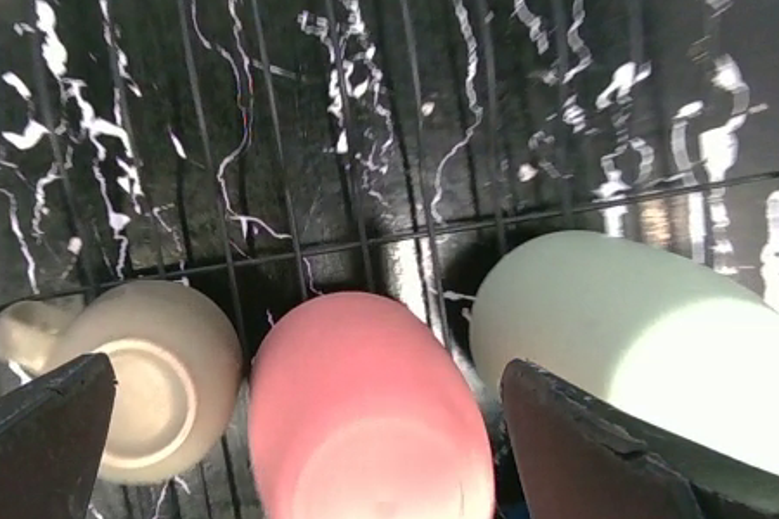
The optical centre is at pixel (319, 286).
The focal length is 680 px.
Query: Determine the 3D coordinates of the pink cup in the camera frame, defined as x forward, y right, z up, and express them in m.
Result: [0.155, 0.012, -0.040]
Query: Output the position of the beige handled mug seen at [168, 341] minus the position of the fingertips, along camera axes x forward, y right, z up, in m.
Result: [0.056, -0.044, 0.003]
